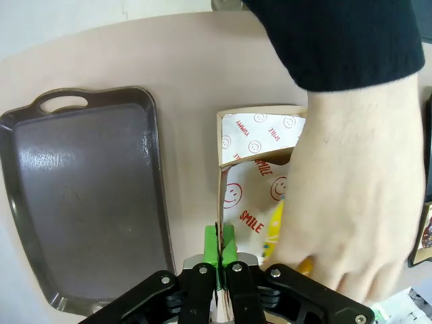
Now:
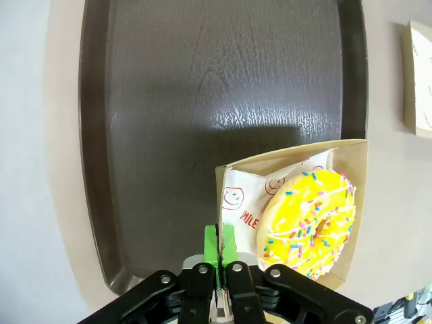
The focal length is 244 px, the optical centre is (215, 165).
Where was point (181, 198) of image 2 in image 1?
[72, 259]
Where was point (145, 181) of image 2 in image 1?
[52, 249]
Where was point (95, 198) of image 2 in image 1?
[30, 257]
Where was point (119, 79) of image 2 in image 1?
[27, 192]
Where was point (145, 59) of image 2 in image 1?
[36, 181]
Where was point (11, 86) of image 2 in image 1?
out of view
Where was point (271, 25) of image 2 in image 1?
[96, 151]
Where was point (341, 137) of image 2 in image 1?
[160, 223]
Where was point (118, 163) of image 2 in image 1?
[38, 239]
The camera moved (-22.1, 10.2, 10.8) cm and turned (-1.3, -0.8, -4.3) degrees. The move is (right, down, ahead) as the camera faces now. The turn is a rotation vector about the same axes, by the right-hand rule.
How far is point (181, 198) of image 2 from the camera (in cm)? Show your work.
In image 1: (72, 259)
Lens distortion: too large to triangulate
Estimated depth ≈ 25.2 cm
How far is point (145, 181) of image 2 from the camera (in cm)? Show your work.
In image 1: (52, 249)
Lens distortion: too large to triangulate
Estimated depth ≈ 24.8 cm
